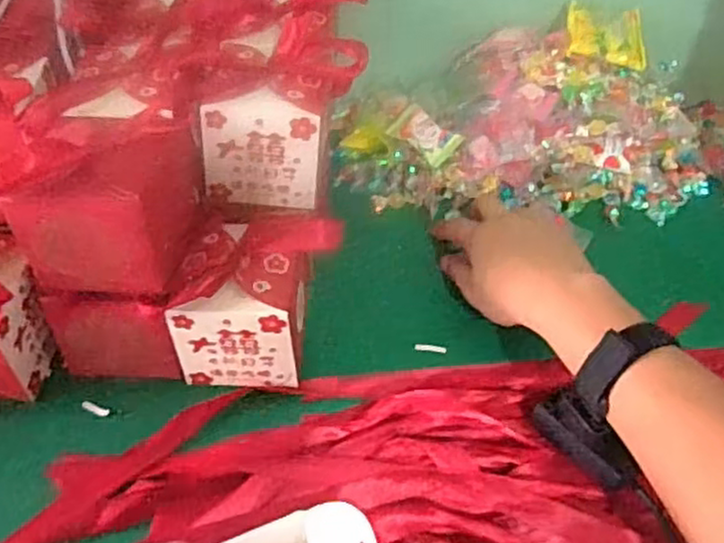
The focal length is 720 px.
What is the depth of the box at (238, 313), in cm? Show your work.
Endpoints: (165, 319), (304, 319)
True span: about 9.8 cm
Apparent span = 304 - 165 = 139 px
Distance from the camera = focal length * true span / apparent span = 720 * 9.8 / 139 = 50.8 cm
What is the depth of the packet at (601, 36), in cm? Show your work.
Endpoints: (565, 36), (643, 36)
True span: about 7.4 cm
Apparent span = 643 - 565 = 78 px
Distance from the camera = focal length * true span / apparent span = 720 * 7.4 / 78 = 68.3 cm
